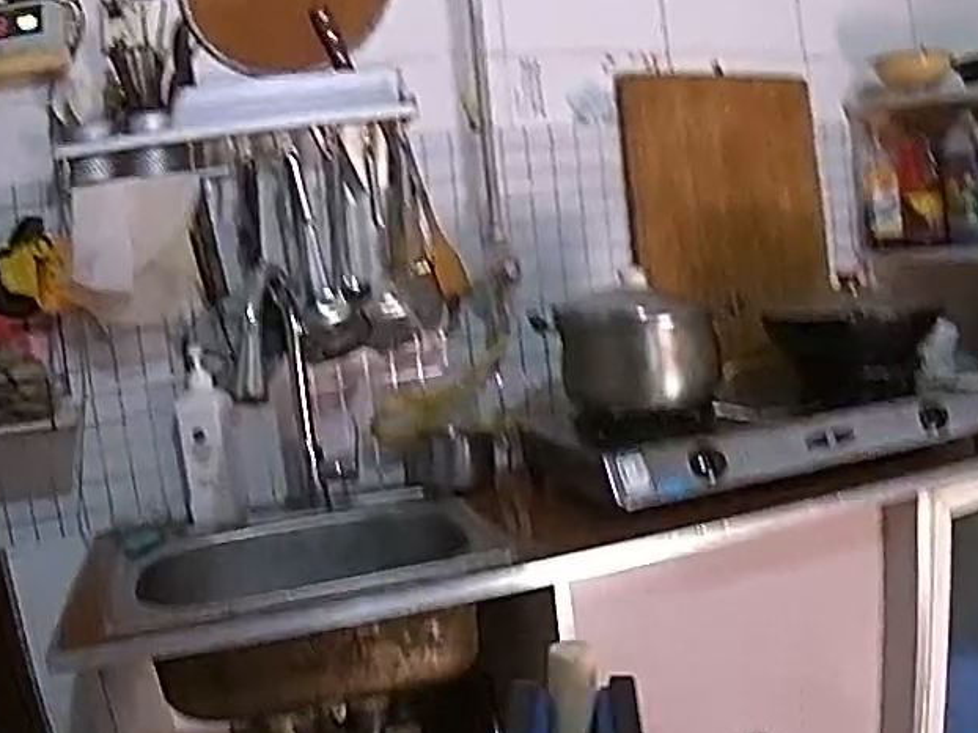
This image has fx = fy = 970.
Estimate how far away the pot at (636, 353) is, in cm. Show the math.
Actual size ≈ 22.8 cm
Edge pixels: (561, 358), (715, 334)
Size in pixels = sqrt((715 - 561)^2 + (358 - 334)^2) = 156 px
Depth = focal length * actual size / size in pixels = 970 * 22.8 / 156 = 141.8 cm
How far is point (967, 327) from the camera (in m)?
2.027
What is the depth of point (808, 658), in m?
1.422
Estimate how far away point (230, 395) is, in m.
1.492
